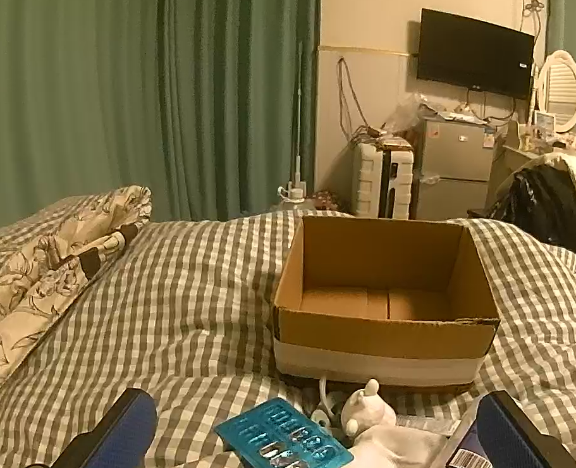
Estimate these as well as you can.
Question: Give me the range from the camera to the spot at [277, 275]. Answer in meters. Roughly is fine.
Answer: Estimated at 0.53 meters.

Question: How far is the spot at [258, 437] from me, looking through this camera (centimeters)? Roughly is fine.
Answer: 27 centimeters, roughly.

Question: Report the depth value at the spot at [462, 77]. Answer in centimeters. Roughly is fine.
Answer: The depth is 199 centimeters.

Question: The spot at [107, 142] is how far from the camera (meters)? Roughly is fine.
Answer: Around 1.59 meters.

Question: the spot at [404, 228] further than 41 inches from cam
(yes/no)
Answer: No

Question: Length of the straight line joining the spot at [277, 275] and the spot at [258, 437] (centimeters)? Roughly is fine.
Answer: About 28 centimeters apart.

